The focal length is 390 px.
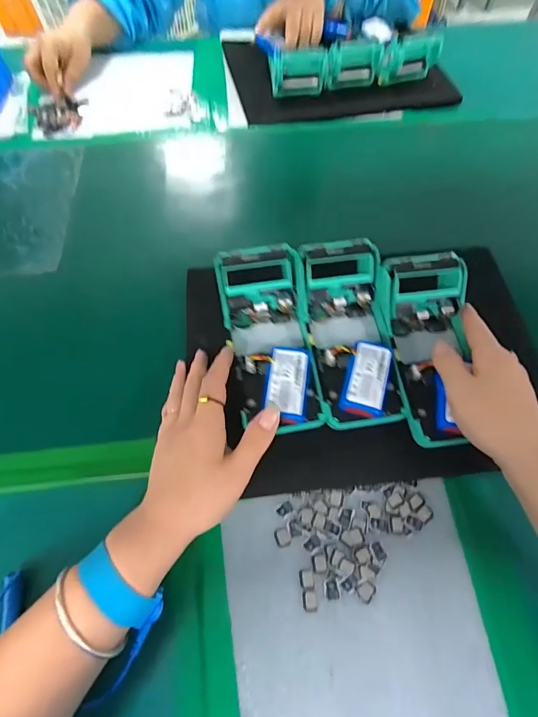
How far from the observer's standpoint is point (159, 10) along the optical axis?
739 mm

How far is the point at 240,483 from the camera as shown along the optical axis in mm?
281

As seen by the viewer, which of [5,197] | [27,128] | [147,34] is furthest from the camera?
[147,34]

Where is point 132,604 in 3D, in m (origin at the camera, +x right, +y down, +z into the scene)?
(-0.091, 0.166, 0.256)

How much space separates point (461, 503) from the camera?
1.088ft

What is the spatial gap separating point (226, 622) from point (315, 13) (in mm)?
799

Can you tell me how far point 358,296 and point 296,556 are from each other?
239 millimetres

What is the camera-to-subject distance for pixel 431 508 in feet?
1.07

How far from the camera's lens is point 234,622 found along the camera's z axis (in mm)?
290

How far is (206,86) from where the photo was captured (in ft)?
2.16

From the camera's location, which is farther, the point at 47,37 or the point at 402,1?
the point at 402,1

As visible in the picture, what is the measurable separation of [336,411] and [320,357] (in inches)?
2.22

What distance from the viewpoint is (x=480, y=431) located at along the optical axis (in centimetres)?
29.1

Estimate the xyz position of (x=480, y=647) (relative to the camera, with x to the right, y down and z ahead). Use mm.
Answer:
(161, 219, 280)

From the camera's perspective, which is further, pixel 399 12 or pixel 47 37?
pixel 399 12

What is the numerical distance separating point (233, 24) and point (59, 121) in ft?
1.29

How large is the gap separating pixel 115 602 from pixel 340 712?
0.18 meters

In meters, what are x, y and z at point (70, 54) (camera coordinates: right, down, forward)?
(-0.311, -0.476, 0.631)

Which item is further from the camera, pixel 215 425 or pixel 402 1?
pixel 402 1

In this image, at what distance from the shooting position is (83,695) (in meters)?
0.25

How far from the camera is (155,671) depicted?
27.7 centimetres

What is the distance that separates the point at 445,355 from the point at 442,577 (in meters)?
0.18

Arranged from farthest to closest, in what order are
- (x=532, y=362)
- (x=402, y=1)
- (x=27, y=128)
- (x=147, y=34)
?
1. (x=147, y=34)
2. (x=402, y=1)
3. (x=27, y=128)
4. (x=532, y=362)
